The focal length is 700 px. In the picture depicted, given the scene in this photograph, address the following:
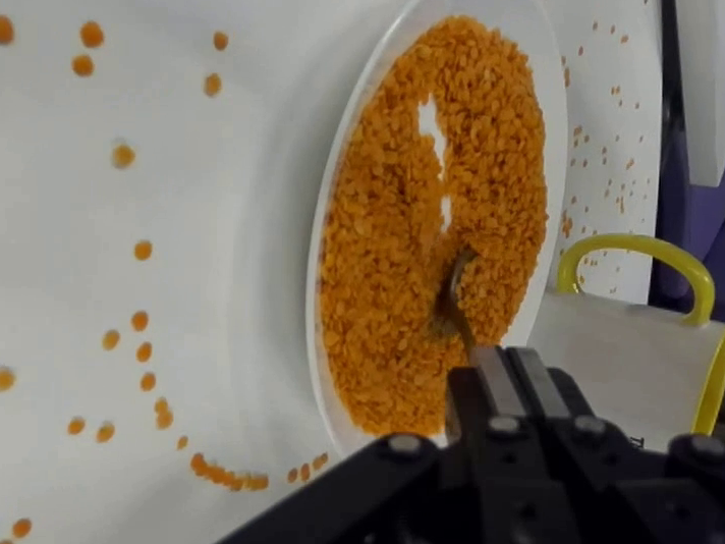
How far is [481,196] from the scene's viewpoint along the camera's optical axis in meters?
0.27

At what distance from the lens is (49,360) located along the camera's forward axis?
0.478ft

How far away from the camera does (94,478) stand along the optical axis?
0.527 ft

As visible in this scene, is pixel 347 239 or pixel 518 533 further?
pixel 347 239

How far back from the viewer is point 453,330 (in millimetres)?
271

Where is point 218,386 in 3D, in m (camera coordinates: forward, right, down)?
(0.188, -0.039, 0.031)

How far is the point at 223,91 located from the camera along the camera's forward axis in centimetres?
17.1

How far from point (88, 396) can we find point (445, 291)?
0.471 ft

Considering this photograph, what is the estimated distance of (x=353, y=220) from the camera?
0.21m

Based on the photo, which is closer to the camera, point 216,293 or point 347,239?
point 216,293

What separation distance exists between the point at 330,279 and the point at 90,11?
3.79 inches

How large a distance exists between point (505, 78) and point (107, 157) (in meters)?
0.16

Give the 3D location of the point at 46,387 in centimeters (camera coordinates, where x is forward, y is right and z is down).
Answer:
(14.6, -6.6, 2.4)

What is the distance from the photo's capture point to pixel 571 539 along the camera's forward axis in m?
0.09

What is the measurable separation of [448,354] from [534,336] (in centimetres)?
10.2

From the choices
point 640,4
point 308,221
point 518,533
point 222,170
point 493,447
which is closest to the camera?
point 518,533

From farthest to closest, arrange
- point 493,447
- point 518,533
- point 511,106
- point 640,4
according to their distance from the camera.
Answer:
point 640,4, point 511,106, point 493,447, point 518,533

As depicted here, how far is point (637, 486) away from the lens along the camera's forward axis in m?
0.10

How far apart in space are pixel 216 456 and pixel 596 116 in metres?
0.30

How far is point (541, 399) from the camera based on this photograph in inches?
5.36

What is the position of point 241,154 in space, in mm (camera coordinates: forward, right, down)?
(179, -31, -30)

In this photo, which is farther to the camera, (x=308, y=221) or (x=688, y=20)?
(x=688, y=20)

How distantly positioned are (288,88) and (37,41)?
70 mm
